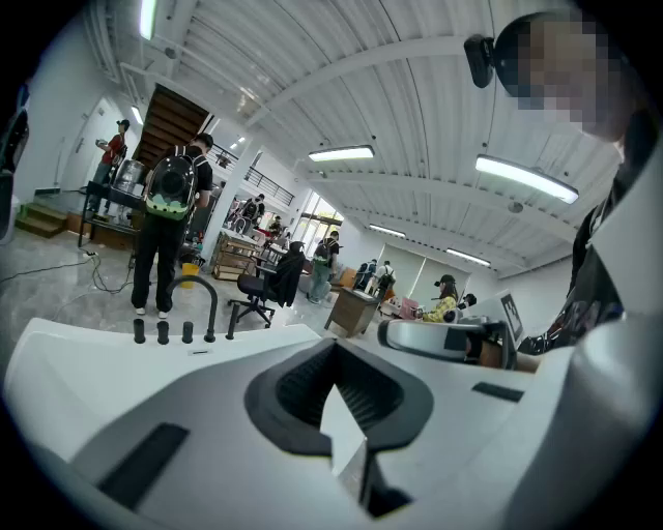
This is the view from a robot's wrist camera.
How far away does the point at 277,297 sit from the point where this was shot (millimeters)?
2028 millimeters
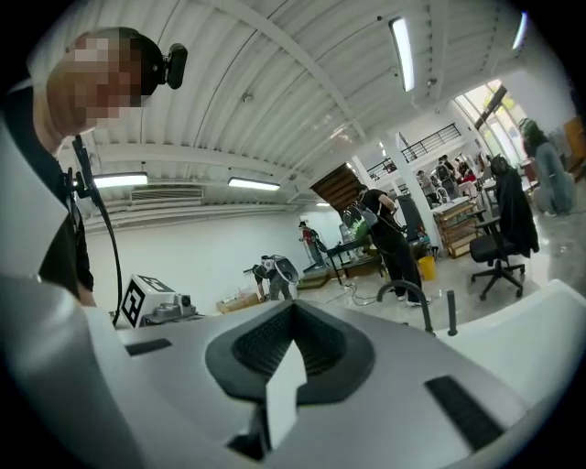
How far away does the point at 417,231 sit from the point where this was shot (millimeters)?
2972 millimeters
